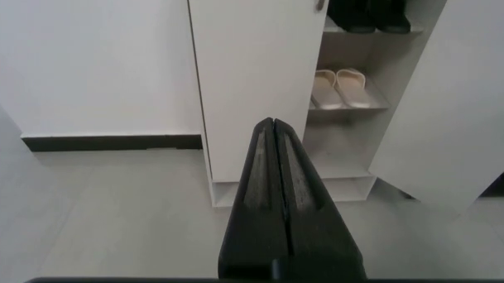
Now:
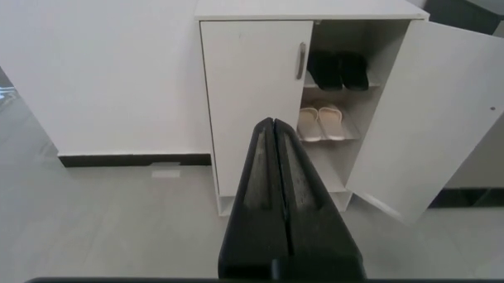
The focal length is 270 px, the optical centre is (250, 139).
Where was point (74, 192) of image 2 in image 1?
[38, 180]
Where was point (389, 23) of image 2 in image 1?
out of view
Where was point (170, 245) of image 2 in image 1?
[151, 243]
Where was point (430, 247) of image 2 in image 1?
[475, 245]
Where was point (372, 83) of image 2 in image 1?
[413, 28]
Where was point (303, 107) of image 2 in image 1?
[318, 69]
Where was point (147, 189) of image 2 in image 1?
[127, 176]
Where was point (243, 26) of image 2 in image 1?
out of view
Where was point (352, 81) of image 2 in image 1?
[387, 22]
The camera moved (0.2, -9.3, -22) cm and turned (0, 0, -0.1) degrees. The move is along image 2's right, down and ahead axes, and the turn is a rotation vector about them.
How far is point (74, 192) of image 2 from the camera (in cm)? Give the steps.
Match in image 1: (38, 180)
Lens distortion: small
Without the rotation = (38, 180) rotated by (0, 0, 0.1) degrees = (38, 180)
Parallax in x = 38 − 74 = -36 px
Pixels from centre = 38 − 250 = -212 px
Depth = (focal length × move right − pixels from centre × move ahead) / parallax = (270 × 0.2 − (-212) × (-22)) / (-36) = (54 − 4664) / (-36) = -4610 / (-36) = 128.1 cm
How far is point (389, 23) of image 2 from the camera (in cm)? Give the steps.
Match in image 1: out of view, so can't triangulate
Depth by eye ≈ 80.1 cm
